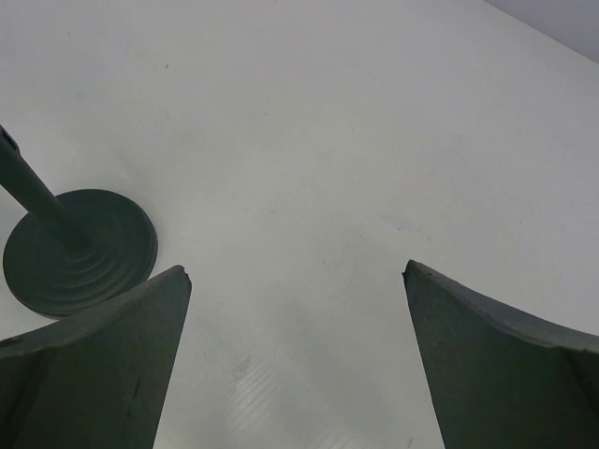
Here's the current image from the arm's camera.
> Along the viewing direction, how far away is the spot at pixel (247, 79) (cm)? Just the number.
41
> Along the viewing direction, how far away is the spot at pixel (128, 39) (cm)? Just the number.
43
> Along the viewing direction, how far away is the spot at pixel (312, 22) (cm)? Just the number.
47
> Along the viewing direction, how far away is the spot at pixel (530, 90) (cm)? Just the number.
44
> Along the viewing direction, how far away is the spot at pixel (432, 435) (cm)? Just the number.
26
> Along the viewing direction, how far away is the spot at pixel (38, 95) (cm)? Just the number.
38
